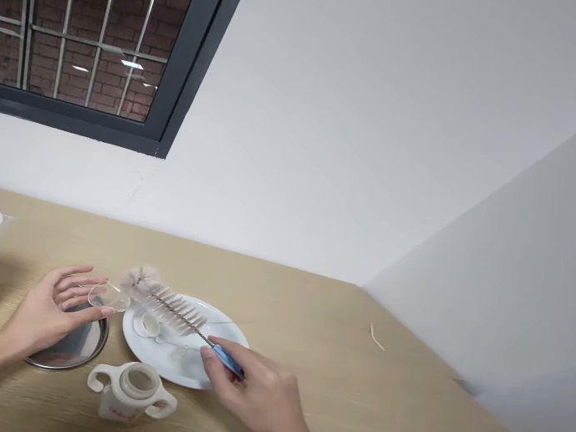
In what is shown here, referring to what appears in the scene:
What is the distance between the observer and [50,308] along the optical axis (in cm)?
18.2

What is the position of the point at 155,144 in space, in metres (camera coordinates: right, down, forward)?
(-0.328, -0.276, 0.700)

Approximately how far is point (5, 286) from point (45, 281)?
0.737ft

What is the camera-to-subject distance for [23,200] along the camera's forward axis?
1.846 feet

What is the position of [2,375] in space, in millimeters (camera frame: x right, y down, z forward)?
(-294, 247, 164)

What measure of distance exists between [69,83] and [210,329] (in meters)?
1.84

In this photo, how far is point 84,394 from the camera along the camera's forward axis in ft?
0.69

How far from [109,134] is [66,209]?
0.32 meters

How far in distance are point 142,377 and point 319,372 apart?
427 mm

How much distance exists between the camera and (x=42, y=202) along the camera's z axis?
0.60m

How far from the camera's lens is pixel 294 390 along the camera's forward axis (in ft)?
0.90

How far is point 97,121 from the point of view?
2.013ft

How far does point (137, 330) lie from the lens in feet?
1.07

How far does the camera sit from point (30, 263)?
36.2 cm

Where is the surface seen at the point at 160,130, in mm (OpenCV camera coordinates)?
(-312, -320, 699)

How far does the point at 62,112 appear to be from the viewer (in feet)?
1.84
